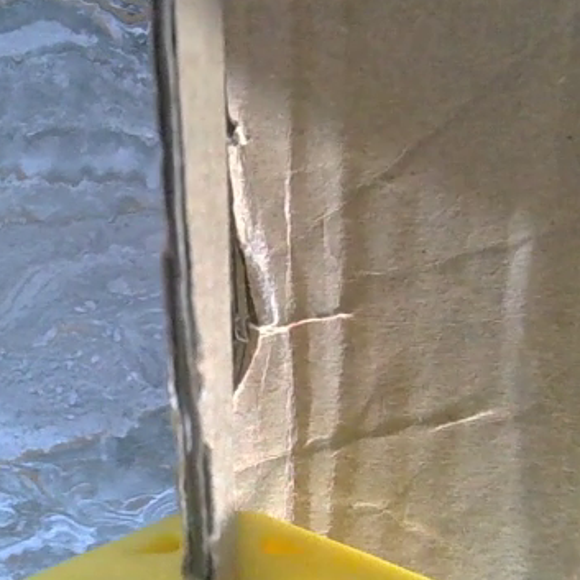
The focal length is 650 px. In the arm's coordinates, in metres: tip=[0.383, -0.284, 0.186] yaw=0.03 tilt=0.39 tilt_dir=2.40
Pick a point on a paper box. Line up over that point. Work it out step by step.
Paper box: at (428, 239)
Where the gripper would land: (328, 340)
Offset right in the picture ≈ 0.030 m
Offset up in the picture ≈ 0.034 m
Picture right, in the arm's axes = (cos(yaw), sin(yaw)) = (cos(0.03), sin(0.03)) = (1.000, 0.030)
Picture up, in the arm's axes = (-sin(yaw), cos(yaw)) = (-0.030, 1.000)
Move = offset right × picture right + offset up × picture up = 0.030 × (1.000, 0.030) + 0.034 × (-0.030, 1.000) = (0.029, 0.035) m
Goal = tip + move = (0.383, -0.284) + (0.029, 0.035) = (0.412, -0.249) m
Distance to move = √(0.029² + 0.035²) = 0.045 m
Lined up before the move (within 0.02 m)? 0.045 ≥ 0.02, so no
